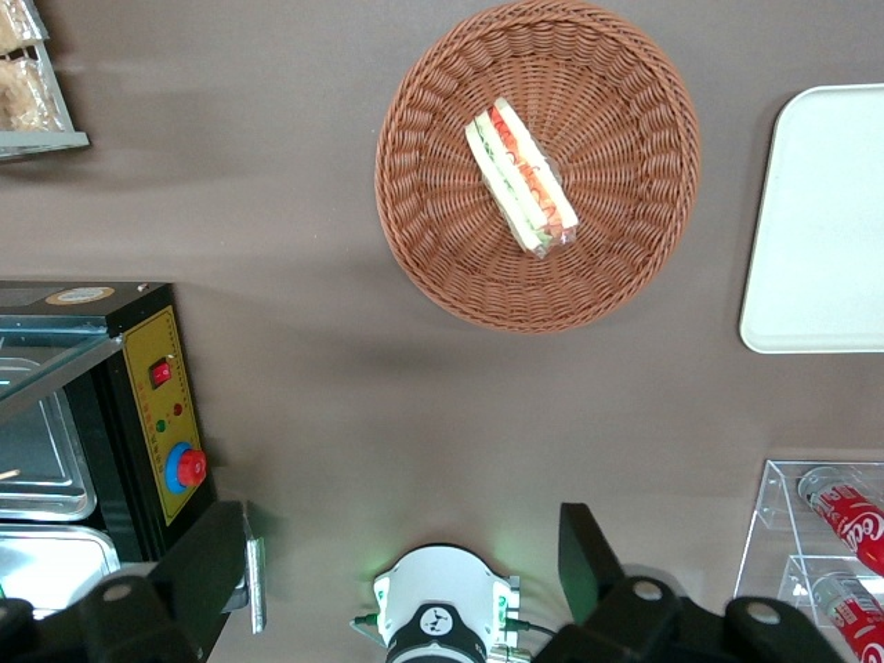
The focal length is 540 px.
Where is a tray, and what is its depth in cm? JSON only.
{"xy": [815, 290], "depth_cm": 56.2}
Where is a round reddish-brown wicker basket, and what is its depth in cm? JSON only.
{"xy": [594, 89], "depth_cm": 49.3}
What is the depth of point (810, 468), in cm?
64.2
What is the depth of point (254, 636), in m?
0.816
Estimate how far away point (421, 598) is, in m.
0.640
